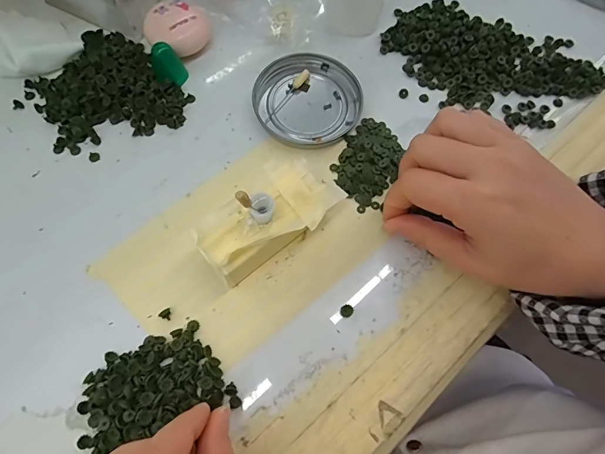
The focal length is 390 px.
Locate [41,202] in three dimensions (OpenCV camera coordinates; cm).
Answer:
(-17.5, -1.7, 26.4)

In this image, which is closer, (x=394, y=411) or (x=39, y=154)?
(x=394, y=411)

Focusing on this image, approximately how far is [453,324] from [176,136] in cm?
22.7

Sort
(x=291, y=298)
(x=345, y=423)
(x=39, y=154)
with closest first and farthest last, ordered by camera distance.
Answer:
(x=345, y=423)
(x=291, y=298)
(x=39, y=154)

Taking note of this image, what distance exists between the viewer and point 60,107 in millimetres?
279

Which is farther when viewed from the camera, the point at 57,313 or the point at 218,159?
the point at 218,159

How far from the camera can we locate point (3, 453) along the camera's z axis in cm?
21.1

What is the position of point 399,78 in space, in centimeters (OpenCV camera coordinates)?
(7.6, -11.7, 31.0)

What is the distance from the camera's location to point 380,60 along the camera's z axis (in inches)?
12.41

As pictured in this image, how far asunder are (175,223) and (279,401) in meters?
0.129

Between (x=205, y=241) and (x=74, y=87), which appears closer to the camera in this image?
(x=205, y=241)

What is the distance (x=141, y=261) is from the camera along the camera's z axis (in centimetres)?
25.1

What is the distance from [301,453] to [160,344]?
0.329 ft

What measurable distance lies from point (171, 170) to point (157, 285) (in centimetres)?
8.1

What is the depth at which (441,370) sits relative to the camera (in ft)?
0.769

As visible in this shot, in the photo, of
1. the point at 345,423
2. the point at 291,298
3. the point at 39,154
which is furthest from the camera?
the point at 39,154

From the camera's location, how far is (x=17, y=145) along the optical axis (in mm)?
278

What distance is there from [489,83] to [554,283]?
0.562 feet

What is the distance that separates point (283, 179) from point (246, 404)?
0.132 m

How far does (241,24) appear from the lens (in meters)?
0.311

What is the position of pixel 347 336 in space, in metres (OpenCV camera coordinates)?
(0.027, 0.067, 0.240)

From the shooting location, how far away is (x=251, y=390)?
0.227 meters

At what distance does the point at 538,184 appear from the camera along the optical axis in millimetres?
198
